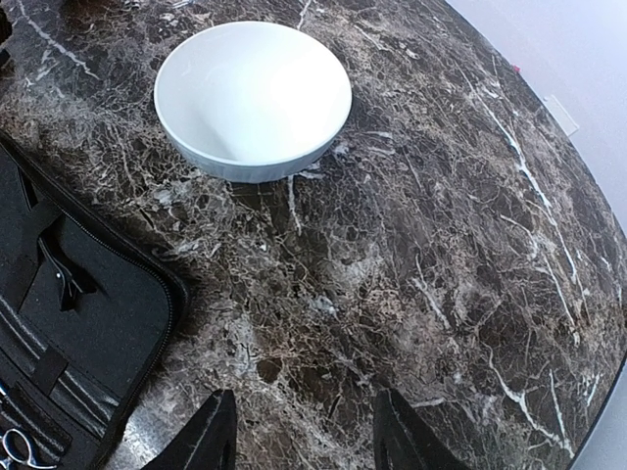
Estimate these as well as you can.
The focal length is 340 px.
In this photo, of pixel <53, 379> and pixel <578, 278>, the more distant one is pixel <578, 278>.
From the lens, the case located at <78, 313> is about 6.6 inches away.
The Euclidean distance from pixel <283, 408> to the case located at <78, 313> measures 5.5 inches.
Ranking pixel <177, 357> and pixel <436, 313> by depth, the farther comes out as pixel <436, 313>.
